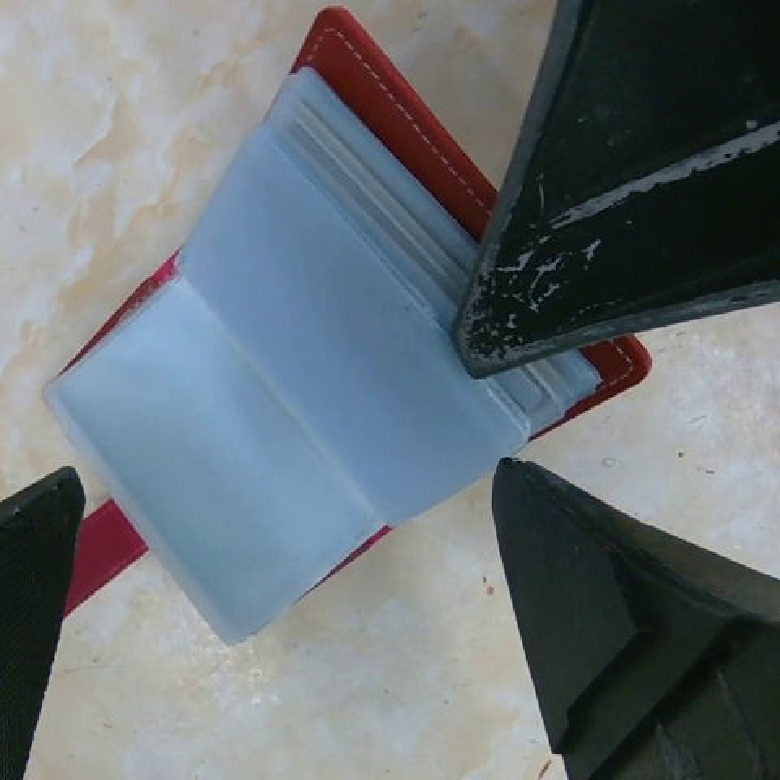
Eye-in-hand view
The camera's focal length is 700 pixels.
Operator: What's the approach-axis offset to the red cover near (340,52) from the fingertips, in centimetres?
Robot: 7
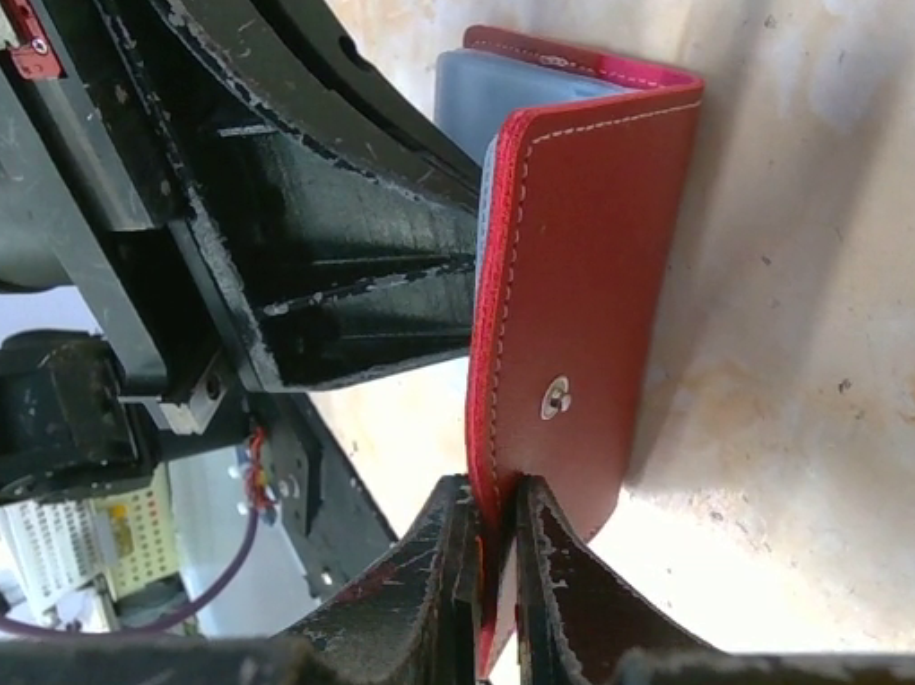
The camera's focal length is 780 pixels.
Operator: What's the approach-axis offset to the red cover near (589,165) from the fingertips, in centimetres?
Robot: 2
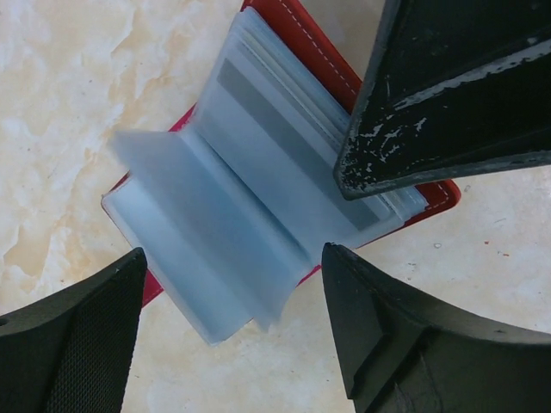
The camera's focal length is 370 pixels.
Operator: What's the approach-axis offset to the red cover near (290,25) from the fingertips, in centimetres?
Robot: 5
